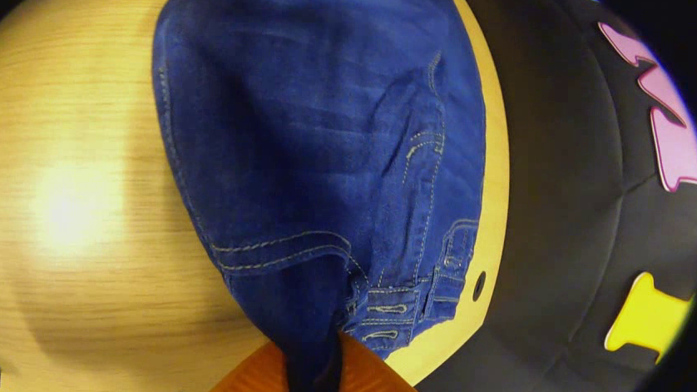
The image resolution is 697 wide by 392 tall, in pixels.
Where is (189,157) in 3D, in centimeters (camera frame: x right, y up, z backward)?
(-5.7, 1.7, -8.4)

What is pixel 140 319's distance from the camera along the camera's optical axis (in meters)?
0.072

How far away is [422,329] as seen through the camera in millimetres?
225

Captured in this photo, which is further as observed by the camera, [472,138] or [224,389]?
[472,138]

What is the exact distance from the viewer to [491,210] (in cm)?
36.3

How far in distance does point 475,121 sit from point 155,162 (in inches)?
11.79

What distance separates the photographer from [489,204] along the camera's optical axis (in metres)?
0.355

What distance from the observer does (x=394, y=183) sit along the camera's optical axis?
16.0 centimetres

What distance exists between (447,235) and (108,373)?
10.21 inches

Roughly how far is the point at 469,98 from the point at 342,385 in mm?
308

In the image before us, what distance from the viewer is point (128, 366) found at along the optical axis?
0.062 metres

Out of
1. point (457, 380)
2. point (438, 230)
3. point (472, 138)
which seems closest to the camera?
point (438, 230)

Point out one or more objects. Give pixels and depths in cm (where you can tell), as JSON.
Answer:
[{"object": "table", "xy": [86, 250], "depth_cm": 5.9}, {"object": "jeans", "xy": [309, 124]}]

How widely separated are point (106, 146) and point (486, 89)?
1.580 ft

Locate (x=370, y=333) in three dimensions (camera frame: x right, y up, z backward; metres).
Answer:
(0.018, -0.102, -0.156)

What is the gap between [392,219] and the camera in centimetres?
16.1

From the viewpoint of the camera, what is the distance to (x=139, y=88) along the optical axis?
0.072 m

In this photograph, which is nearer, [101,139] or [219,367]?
[101,139]
